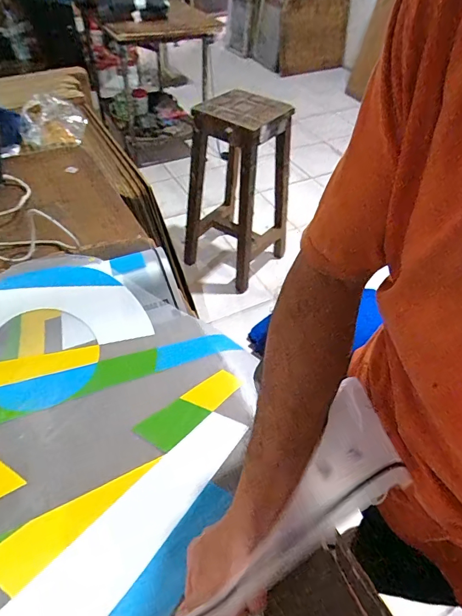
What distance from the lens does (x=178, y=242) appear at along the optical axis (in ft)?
6.242

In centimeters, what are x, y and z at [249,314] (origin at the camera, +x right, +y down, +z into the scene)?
(8.2, 2.8, 174.8)

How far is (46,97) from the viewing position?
1.038 m

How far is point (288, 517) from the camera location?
0.318 meters

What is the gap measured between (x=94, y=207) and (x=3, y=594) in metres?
0.728

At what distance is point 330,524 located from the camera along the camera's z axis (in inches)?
12.04

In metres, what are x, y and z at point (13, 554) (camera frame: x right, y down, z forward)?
(-0.242, 0.274, 0.437)

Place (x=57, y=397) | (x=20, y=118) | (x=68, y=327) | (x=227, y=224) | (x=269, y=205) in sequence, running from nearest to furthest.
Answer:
(x=57, y=397)
(x=68, y=327)
(x=20, y=118)
(x=227, y=224)
(x=269, y=205)

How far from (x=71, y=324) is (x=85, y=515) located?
29.6cm

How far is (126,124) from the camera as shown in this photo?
2503mm

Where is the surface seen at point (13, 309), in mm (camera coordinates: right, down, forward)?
(-350, 3, 633)

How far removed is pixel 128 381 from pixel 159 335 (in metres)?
0.098

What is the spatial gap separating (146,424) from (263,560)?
27.2cm

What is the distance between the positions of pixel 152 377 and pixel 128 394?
0.043m

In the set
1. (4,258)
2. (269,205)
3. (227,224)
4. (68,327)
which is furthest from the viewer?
(269,205)

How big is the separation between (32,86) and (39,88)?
0.024 m

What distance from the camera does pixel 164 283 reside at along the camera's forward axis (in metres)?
0.704

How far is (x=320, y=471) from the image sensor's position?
0.328m

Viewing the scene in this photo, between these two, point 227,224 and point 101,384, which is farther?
point 227,224

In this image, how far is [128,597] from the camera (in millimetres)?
409

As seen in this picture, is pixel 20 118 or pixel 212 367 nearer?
pixel 212 367

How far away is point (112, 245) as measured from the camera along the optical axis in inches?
32.36

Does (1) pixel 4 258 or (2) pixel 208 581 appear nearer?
(2) pixel 208 581
